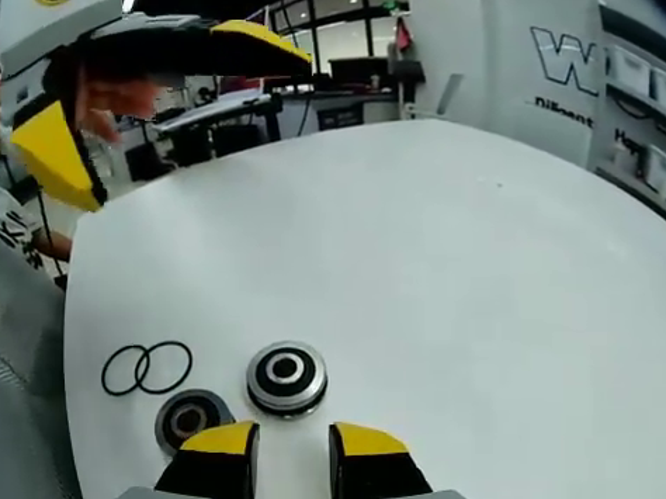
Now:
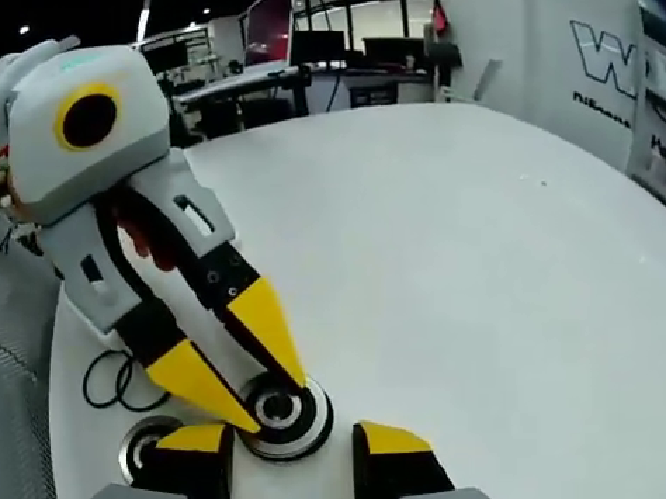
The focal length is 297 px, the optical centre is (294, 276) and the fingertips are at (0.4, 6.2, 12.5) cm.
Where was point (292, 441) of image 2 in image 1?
[296, 394]
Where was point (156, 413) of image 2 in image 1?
[179, 391]
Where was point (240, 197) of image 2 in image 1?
[222, 218]
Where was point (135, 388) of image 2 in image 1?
[154, 374]
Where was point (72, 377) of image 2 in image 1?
[90, 373]
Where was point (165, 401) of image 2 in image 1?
[184, 379]
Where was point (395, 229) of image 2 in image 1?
[368, 233]
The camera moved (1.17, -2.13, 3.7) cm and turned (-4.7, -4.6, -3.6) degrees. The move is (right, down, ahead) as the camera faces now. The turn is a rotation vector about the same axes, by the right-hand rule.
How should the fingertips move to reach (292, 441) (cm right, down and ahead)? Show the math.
In image 1: (296, 394)
Lens distortion: too large to triangulate
Depth by eye: about 10.7 cm
Right of the camera: about -0.1 cm
Down from the camera: about 6.7 cm
From the fingertips = (right, down, depth) - fingertips = (-0.1, 6.7, 10.7) - (0.4, 6.2, 12.5) = (-0.5, 0.5, -1.8) cm
Between the fingers? yes
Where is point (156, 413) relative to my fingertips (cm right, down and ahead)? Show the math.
In image 1: (179, 391)
Lens distortion: too large to triangulate
Depth by eye: about 13.7 cm
Right of the camera: about -7.5 cm
Down from the camera: about 7.5 cm
From the fingertips = (right, down, depth) - fingertips = (-7.5, 7.5, 13.7) - (0.4, 6.2, 12.5) = (-7.9, 1.3, 1.2) cm
Between the fingers? no
